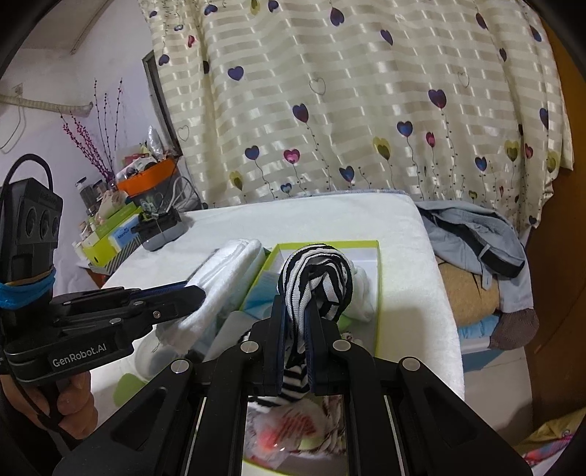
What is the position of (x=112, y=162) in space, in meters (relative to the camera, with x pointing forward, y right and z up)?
(0.819, -0.907, 0.421)

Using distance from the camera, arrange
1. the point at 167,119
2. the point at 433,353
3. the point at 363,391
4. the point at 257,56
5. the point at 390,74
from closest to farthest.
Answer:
the point at 363,391
the point at 433,353
the point at 390,74
the point at 257,56
the point at 167,119

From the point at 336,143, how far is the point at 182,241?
1.615 ft

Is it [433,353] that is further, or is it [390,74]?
[390,74]

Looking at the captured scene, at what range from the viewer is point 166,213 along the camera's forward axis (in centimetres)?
57.0

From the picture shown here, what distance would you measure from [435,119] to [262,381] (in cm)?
74.9

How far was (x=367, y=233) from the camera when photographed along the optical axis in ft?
1.200

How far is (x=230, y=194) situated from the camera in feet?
2.438

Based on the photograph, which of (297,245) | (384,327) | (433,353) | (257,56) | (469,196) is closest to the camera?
(433,353)

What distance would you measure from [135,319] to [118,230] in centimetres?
69.5

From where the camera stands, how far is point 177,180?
89.4cm

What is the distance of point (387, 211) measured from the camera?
40.3cm

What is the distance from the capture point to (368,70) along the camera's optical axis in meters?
0.442

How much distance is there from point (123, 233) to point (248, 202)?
1.473 ft

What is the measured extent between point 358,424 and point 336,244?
0.280 metres

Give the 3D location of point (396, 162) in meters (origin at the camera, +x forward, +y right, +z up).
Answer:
(0.593, 0.314, 0.249)

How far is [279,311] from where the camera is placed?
0.327 feet

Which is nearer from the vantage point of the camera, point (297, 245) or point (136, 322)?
point (136, 322)

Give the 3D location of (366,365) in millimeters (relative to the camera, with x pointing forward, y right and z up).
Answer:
(66, 26, -41)

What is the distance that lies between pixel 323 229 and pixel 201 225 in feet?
1.137

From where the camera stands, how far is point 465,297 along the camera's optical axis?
392 mm

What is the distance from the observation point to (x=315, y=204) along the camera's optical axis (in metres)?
0.496
